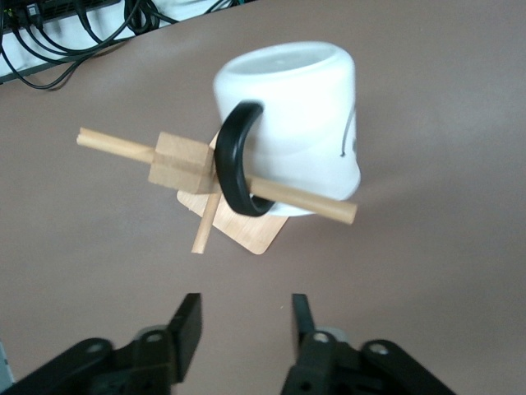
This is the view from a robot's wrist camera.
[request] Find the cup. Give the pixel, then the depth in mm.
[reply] 288,115, 169 mm
